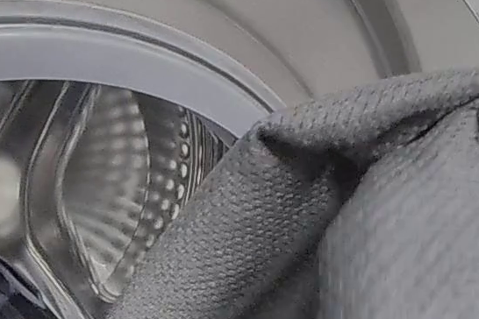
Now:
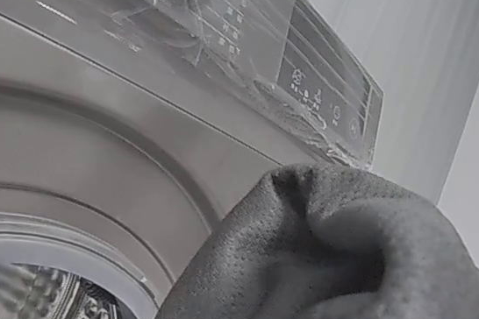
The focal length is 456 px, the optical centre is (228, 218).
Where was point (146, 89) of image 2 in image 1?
out of view
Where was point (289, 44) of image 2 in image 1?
out of view
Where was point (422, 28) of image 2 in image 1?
out of view
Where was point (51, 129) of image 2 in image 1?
out of view
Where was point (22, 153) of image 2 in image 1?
out of view
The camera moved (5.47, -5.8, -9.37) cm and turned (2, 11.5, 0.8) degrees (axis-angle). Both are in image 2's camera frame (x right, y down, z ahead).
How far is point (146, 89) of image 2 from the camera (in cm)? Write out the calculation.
In image 1: out of view, so can't triangulate
Depth by eye ≈ 24.0 cm
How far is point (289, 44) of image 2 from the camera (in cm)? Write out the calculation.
In image 1: out of view, so can't triangulate
Depth by eye ≈ 30.5 cm
